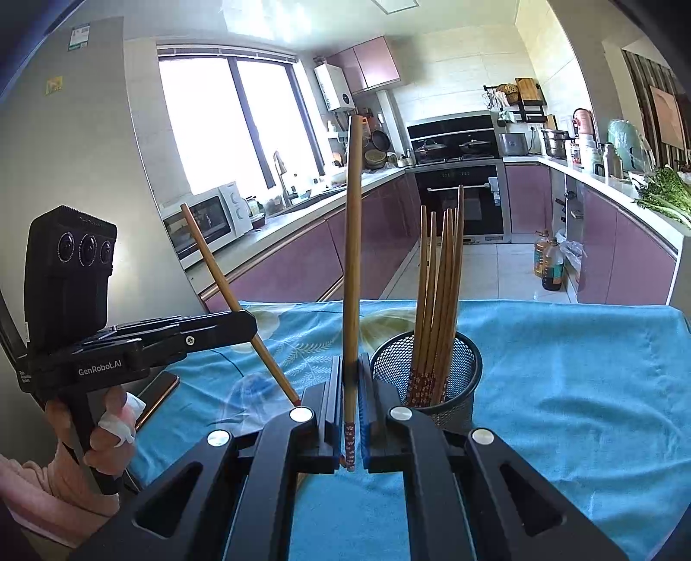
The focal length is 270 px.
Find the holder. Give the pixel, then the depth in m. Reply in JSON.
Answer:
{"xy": [462, 367], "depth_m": 0.198}

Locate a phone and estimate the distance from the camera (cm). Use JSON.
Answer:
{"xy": [157, 390], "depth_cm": 39.9}

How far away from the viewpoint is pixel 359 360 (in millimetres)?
116

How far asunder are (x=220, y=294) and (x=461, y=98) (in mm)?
2774

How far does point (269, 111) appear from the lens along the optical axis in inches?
67.78

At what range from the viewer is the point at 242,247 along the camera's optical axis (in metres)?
0.903

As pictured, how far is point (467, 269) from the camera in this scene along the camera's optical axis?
193.7cm

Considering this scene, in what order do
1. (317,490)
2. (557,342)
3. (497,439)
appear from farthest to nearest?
(557,342)
(317,490)
(497,439)

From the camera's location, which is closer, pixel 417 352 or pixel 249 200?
pixel 417 352

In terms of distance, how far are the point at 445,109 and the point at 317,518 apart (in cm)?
302.6

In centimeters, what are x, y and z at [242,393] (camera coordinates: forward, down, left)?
(35.7, 14.1, 15.7)

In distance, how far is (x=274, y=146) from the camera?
181.8cm

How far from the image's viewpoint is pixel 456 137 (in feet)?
6.584

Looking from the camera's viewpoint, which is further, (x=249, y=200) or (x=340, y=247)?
(x=249, y=200)

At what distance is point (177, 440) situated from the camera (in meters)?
0.289

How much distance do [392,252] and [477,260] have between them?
2.428 feet

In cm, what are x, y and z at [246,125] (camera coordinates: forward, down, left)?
(153.4, -126.4, 73.6)

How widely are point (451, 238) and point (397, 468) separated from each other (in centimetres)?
18.7

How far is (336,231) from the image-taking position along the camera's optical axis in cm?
131.6
